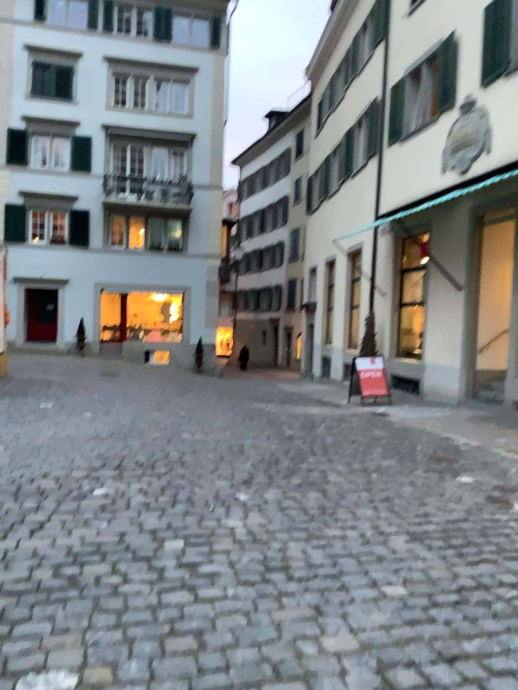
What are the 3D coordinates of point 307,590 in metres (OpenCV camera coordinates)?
(0.25, 1.30, 2.93)

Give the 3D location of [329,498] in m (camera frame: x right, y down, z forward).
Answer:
(0.59, 1.33, 4.72)

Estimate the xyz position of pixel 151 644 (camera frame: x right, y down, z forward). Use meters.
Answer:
(-0.44, 1.26, 2.35)

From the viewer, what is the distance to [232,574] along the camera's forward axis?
3.08 metres

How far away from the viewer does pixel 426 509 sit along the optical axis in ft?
14.9

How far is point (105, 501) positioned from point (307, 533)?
4.95 feet

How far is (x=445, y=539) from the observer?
3.84 m

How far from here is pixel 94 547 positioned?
333cm

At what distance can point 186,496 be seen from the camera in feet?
14.7

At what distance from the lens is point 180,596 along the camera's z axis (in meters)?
2.79

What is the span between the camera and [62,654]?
2.23m

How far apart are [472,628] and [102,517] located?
7.79 feet

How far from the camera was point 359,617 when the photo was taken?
267 centimetres

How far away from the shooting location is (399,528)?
13.3ft
